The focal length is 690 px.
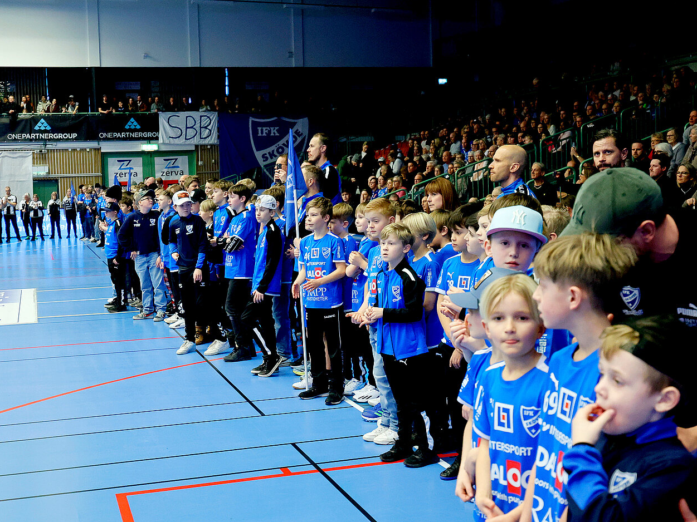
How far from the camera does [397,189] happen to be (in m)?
16.5

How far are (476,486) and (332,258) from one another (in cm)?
370

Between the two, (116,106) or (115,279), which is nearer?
(115,279)

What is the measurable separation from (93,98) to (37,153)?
3.63m

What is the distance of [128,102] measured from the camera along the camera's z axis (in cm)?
2765

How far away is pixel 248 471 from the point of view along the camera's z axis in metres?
4.66

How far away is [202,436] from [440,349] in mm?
1975

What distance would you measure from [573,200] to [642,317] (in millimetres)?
4881

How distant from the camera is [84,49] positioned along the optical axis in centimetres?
2726

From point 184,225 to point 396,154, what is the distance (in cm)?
1523

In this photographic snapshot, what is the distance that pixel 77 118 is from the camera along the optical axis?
25.6 m

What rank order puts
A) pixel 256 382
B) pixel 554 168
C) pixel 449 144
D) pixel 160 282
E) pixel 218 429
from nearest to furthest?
pixel 218 429, pixel 256 382, pixel 160 282, pixel 554 168, pixel 449 144

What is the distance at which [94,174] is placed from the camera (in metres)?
26.6

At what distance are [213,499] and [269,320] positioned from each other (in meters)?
3.36

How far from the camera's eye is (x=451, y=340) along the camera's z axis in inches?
160

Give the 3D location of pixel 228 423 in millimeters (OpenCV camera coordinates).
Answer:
(-990, 1335, 5667)

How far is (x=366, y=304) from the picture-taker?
4.96 m

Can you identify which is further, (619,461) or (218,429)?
(218,429)

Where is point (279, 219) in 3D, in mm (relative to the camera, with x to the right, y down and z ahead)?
(-766, -460, 7611)

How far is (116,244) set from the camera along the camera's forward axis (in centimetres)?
1120

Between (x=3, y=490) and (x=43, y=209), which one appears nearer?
(x=3, y=490)

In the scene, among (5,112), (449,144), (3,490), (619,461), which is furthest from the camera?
(5,112)

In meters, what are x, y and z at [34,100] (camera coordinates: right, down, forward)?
(-13.01, -6.66, 27.70)
